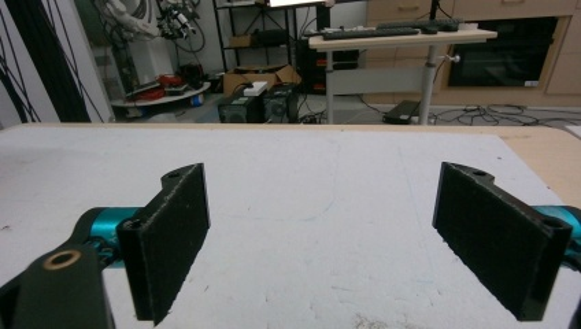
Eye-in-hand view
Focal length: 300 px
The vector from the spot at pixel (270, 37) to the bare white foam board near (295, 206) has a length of 3032 millimetres.
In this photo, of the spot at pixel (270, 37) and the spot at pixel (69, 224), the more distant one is the spot at pixel (270, 37).
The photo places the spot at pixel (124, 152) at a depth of 410 millimetres.
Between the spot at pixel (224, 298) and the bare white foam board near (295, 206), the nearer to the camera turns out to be the spot at pixel (224, 298).
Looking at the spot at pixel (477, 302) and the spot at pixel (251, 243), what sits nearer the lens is the spot at pixel (477, 302).
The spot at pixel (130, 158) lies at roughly 393 millimetres from the camera.
